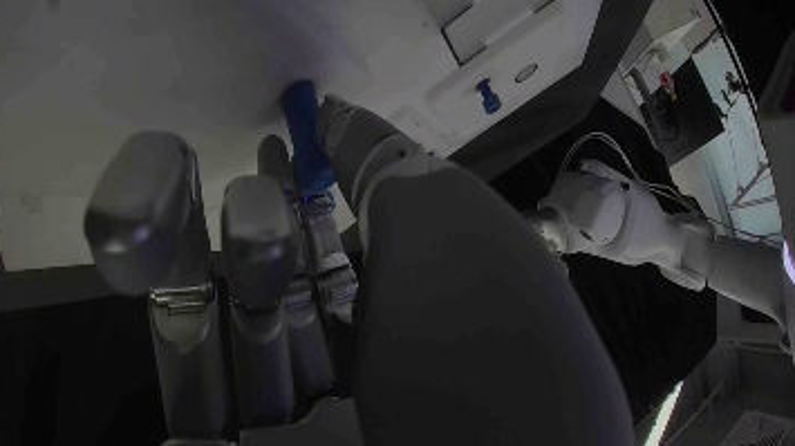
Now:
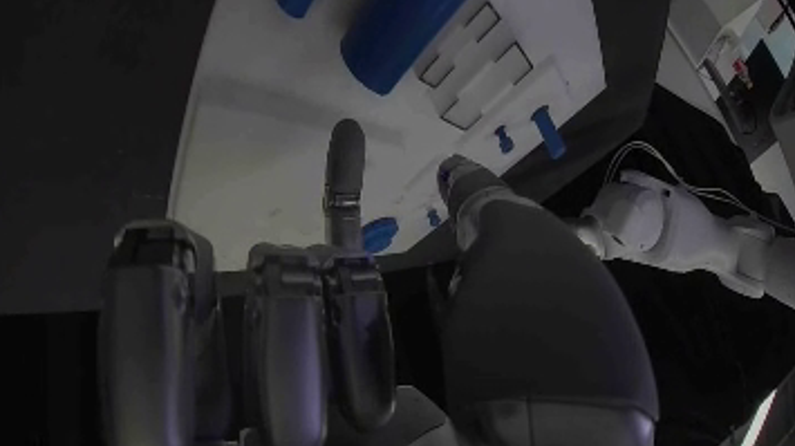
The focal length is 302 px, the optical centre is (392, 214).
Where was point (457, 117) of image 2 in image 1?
[456, 39]
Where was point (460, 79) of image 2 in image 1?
out of view
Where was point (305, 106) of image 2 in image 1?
out of view
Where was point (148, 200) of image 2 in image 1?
out of view
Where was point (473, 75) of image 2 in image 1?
out of view
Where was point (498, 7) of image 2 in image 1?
out of view
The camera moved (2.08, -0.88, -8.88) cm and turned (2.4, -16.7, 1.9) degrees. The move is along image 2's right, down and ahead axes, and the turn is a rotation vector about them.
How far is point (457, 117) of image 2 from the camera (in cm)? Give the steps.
Same point in image 1: (456, 39)
Lens distortion: too large to triangulate
Depth ≈ 21.3 cm
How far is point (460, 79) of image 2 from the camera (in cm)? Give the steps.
Same point in image 1: out of view, so can't triangulate
Depth ≈ 18.5 cm
